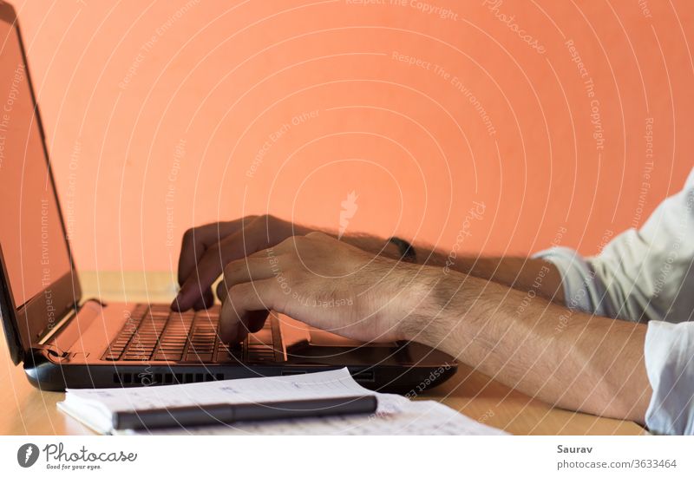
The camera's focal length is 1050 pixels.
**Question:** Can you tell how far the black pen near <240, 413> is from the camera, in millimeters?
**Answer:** 544

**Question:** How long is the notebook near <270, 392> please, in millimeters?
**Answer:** 239

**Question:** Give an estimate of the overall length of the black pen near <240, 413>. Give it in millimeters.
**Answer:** 136

